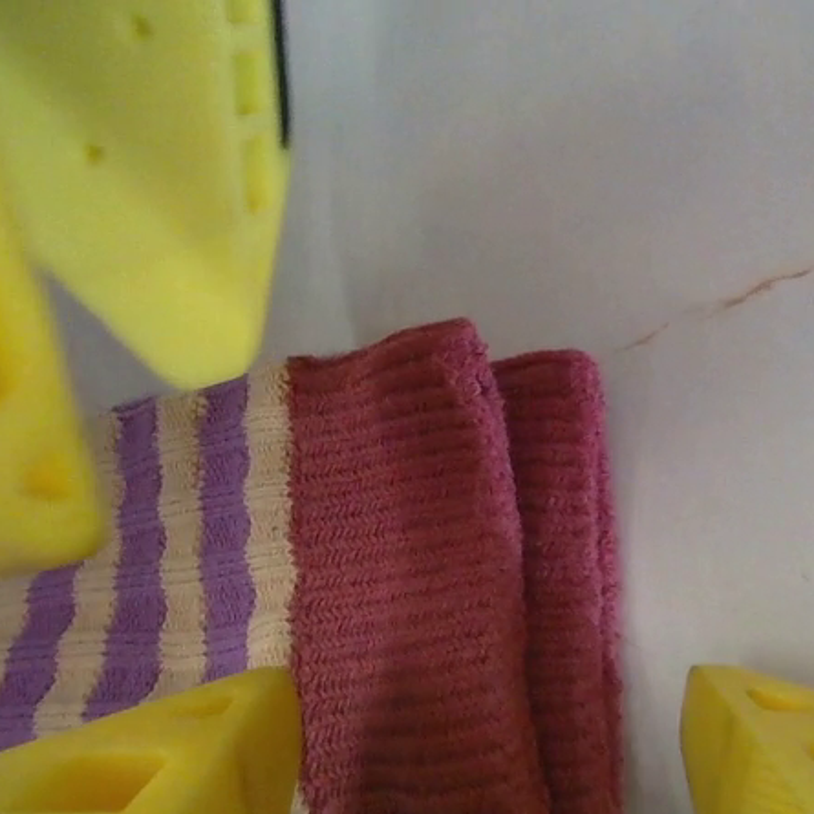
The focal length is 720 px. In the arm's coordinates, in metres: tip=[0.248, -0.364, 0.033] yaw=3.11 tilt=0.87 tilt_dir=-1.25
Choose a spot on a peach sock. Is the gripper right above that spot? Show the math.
Peach sock: pixel (167, 549)
Where the gripper would land: (491, 705)
Gap right in the picture ≈ -0.064 m
Gap up in the picture ≈ 0.027 m
Picture right, in the arm's axes = (cos(yaw), sin(yaw)) = (cos(3.11), sin(3.11)) = (-1.000, 0.032)
Picture up, in the arm's axes = (-sin(yaw), cos(yaw)) = (-0.032, -1.000)
Move = gap right × picture right + gap up × picture up = -0.064 × (-1.000, 0.032) + 0.027 × (-0.032, -1.000) = (0.063, -0.029) m
Goal = tip + move = (0.248, -0.364) + (0.063, -0.029) = (0.311, -0.393) m
Distance to move = √(0.063² + (-0.029)²) = 0.069 m
Lined up (within 0.02 m)? 0.069 ≥ 0.02, so no
